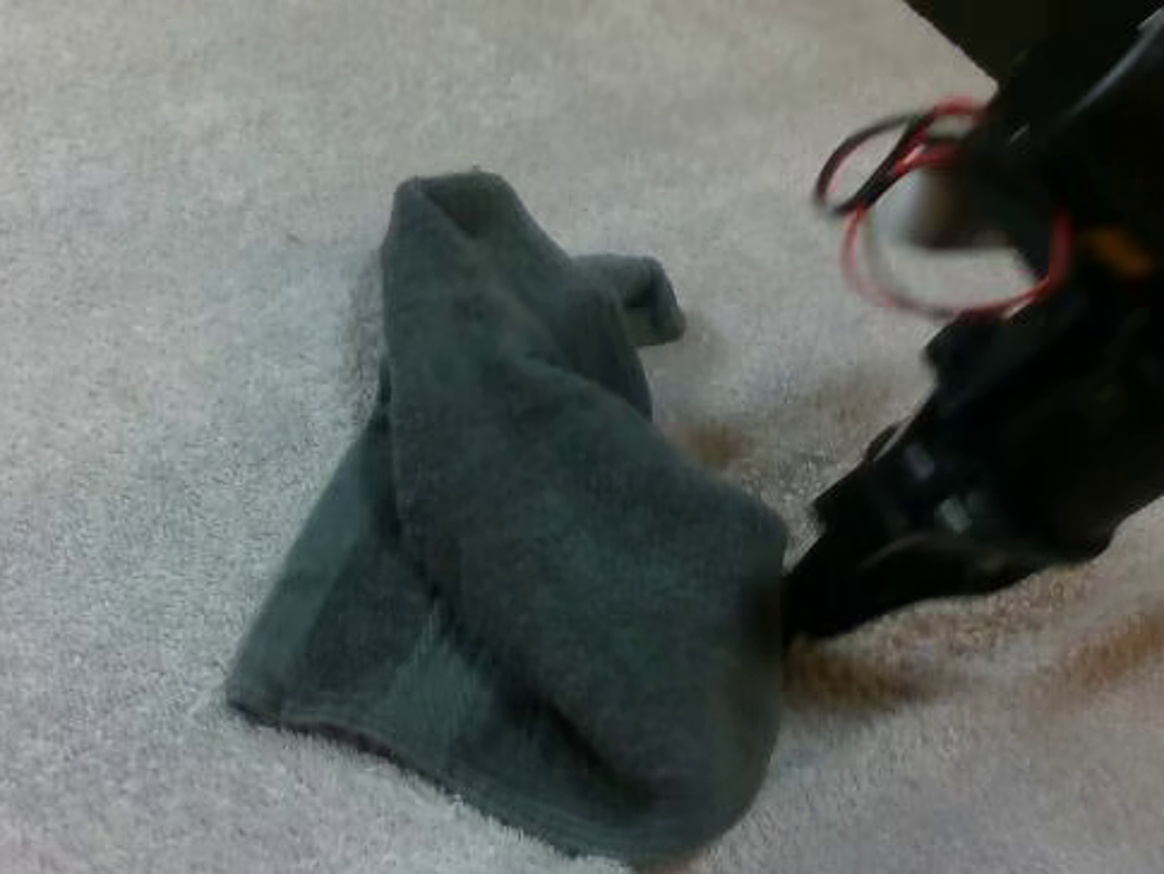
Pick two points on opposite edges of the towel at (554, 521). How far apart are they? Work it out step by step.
Physical span ≈ 13.4 cm
Opposite edges: (350, 451), (779, 598)
Apparent span = √((779 − 350)² + (598 − 451)²) = 453 px
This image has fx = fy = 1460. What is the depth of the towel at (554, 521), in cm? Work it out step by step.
Depth = focal length × physical span / apparent span = 1460 × 13.4 / 453 = 43.2 cm
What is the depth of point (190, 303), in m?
0.455
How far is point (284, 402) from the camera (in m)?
0.445
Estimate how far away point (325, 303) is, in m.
0.473
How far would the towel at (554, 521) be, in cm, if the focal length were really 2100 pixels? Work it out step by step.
Depth = focal length × physical span / apparent span = 2100 × 13.4 / 453 = 62.1 cm
